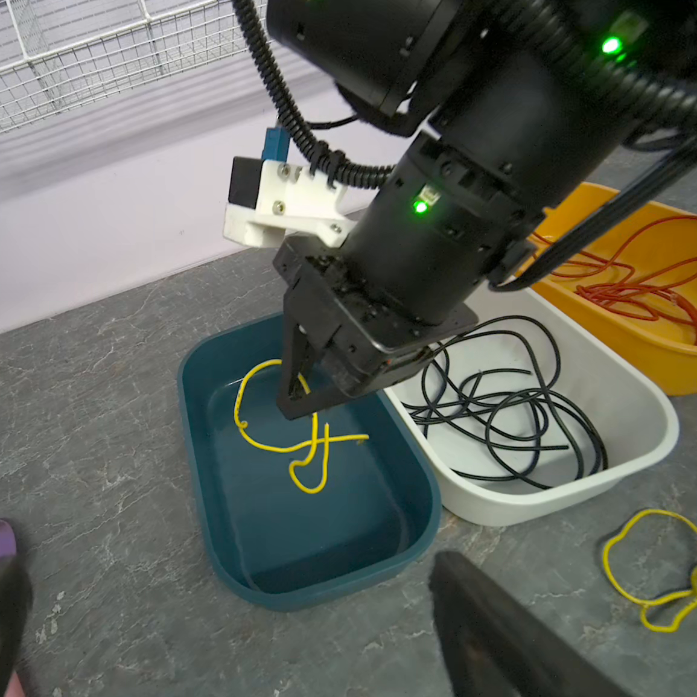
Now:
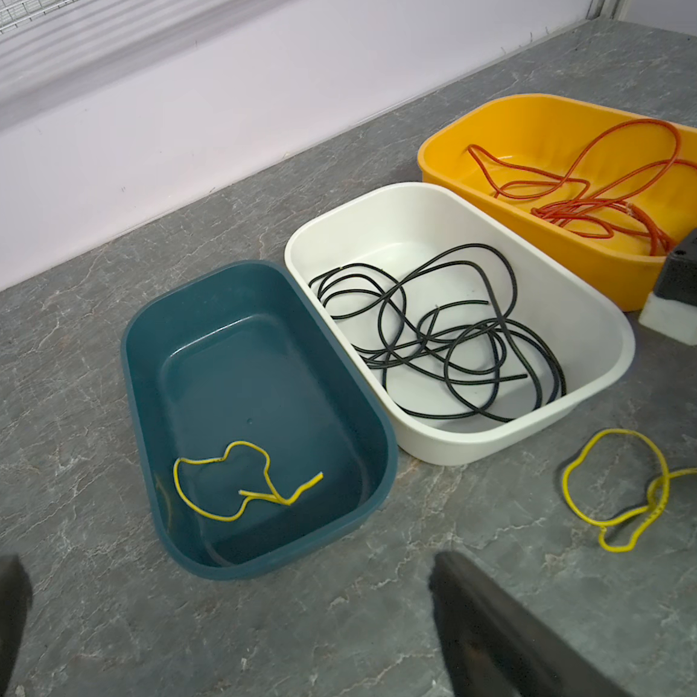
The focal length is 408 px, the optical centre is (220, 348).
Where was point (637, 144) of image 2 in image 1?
[682, 237]
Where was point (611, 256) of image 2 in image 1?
[656, 342]
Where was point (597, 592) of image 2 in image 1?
[638, 671]
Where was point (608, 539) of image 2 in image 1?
[650, 618]
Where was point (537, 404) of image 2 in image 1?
[578, 475]
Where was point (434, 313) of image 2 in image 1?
[477, 377]
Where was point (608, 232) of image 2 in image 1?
[653, 316]
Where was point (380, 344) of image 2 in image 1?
[423, 401]
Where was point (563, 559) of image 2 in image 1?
[602, 633]
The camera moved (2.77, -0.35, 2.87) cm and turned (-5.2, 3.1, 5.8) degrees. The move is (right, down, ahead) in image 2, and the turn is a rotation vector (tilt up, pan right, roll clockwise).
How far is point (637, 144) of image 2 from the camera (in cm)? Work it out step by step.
Same point in image 1: (682, 237)
Lens distortion: small, but non-square pixels can throw off triangulation
Depth by eye ≈ 37.4 cm
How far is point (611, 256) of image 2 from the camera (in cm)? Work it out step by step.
Same point in image 1: (656, 342)
Lens distortion: small
With the camera's turn undone = (656, 342) rotated by (5.2, -3.1, -5.8) degrees = (611, 265)
Disparity in y = 265 − 256 = 9 px, too small to triangulate
Depth by eye ≈ 29.2 cm
